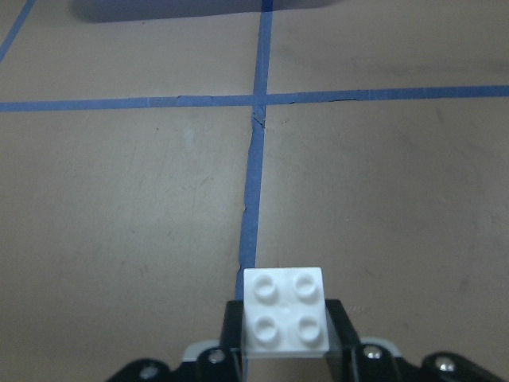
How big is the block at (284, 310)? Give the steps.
Real size ≈ 3.2 cm
Endpoints: (284, 268), (286, 357)
Size in the image = sqrt((286 - 284)^2 + (357 - 268)^2) = 89 px
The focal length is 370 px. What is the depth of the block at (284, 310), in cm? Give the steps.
Distance = focal length * real size / size in the image = 370 * 3.2 / 89 = 13.3 cm
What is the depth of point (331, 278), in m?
0.200
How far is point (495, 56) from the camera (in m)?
0.261
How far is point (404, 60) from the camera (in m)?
0.269
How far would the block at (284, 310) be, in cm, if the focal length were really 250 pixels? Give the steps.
Distance = focal length * real size / size in the image = 250 * 3.2 / 89 = 9.0 cm
